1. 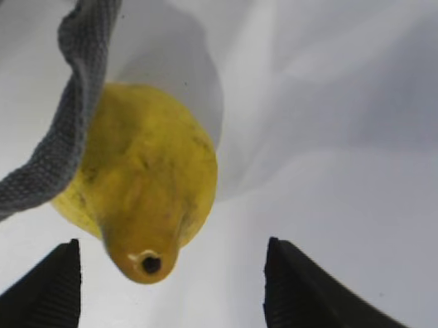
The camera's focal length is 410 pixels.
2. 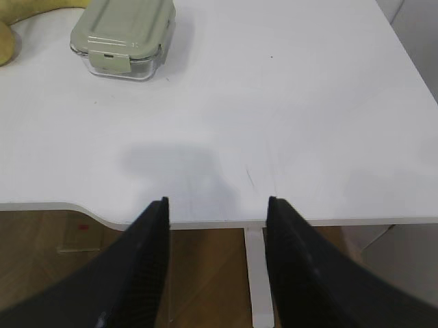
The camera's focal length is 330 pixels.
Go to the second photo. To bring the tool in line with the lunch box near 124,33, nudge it left.
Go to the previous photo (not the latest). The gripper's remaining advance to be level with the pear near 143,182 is 0.7 inches.
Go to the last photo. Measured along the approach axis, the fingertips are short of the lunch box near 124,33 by 12.4 inches.
